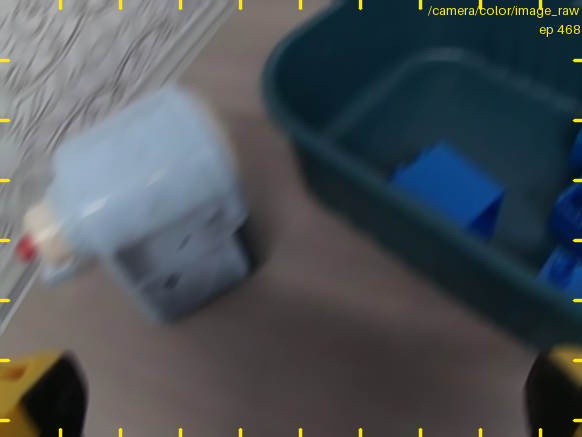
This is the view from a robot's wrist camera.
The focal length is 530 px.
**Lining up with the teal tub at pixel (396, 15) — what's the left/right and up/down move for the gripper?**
right 2.4 inches; up 0.7 inches

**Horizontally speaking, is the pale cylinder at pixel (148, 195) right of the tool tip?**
no

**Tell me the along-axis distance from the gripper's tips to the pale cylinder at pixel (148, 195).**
around 3.5 inches

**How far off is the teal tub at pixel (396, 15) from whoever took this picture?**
around 11.3 inches

